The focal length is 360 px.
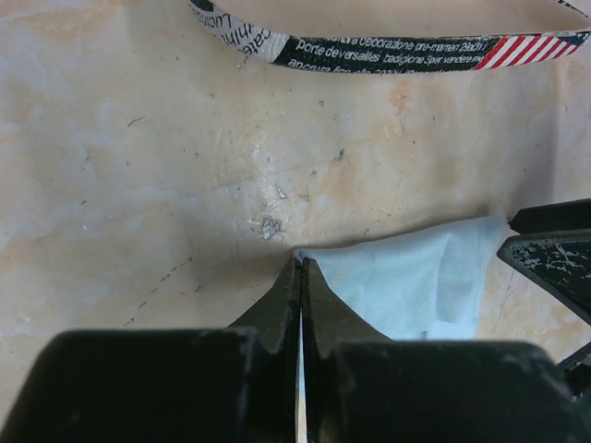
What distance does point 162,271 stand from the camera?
5.10 inches

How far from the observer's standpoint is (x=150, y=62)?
4.59 inches

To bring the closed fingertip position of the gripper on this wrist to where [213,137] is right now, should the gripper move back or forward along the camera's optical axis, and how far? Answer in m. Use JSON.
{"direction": "back", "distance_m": 0.020}

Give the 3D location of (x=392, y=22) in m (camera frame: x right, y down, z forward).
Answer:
(0.040, -0.086, 0.155)

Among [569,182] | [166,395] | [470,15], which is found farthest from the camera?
[569,182]

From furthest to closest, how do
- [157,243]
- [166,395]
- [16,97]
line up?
[157,243] > [16,97] > [166,395]

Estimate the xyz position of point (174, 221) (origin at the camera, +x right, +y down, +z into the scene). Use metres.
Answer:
(-0.045, 0.000, 0.128)

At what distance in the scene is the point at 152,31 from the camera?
0.115 metres

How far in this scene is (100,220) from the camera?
0.118m

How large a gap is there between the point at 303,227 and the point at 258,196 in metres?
0.024

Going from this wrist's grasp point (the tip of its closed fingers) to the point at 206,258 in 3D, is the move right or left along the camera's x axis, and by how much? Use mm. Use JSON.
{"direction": "left", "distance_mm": 36}

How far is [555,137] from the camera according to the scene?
22.1cm

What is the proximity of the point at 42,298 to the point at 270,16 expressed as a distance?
12.4 cm

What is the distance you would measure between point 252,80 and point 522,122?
0.162 metres

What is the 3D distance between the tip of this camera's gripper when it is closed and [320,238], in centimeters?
1.6

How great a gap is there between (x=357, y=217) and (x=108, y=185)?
101 mm

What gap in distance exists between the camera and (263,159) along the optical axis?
0.457ft

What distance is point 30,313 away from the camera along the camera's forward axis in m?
0.113

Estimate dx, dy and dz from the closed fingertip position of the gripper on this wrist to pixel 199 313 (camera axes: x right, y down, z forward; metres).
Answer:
(-0.040, 0.016, -0.011)

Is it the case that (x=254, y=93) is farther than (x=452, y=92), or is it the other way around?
(x=452, y=92)

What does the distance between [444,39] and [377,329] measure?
0.128 metres

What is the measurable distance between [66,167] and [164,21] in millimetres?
56

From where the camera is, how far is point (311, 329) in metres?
0.079

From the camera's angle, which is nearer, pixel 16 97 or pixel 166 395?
pixel 166 395

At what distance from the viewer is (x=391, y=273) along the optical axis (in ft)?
0.565

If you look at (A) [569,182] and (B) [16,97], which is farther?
(A) [569,182]

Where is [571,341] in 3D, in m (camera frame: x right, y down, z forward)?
(0.208, 0.092, 0.274)
